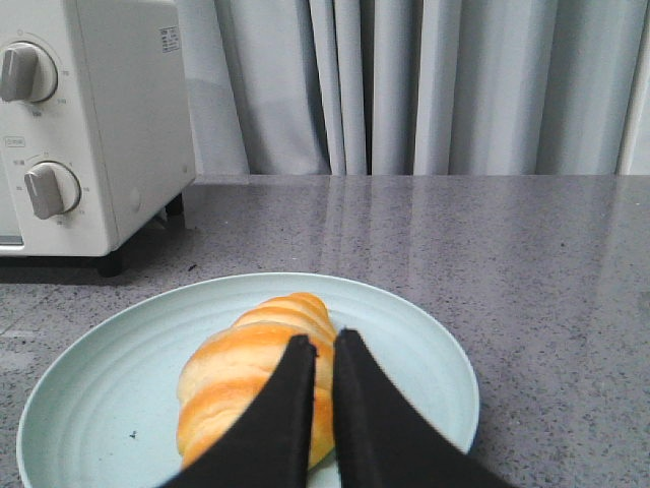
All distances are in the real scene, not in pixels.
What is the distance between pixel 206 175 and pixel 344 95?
212mm

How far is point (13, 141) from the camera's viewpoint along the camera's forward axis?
33.1cm

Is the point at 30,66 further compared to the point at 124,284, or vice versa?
the point at 124,284

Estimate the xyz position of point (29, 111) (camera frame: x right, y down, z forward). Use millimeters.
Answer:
(-192, -78, 322)

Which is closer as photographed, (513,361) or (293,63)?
(513,361)

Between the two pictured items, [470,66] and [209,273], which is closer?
[209,273]

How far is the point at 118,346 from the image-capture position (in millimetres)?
275

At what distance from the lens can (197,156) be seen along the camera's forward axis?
66.8 centimetres

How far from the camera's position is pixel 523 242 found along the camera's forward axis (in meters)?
0.44

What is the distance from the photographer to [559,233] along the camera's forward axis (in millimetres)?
457

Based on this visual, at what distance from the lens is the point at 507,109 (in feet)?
2.13

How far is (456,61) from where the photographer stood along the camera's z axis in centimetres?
65.7

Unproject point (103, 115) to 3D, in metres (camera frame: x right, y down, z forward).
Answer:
(-0.154, -0.080, 0.341)

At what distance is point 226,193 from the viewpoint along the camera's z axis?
1.933 ft

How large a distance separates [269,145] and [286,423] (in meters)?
0.65

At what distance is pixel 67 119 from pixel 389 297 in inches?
9.21

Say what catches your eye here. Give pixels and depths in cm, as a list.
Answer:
- pale green plate [92, 408]: 23.6 cm
- bread [239, 371]: 20.4 cm

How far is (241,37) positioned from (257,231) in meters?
0.32
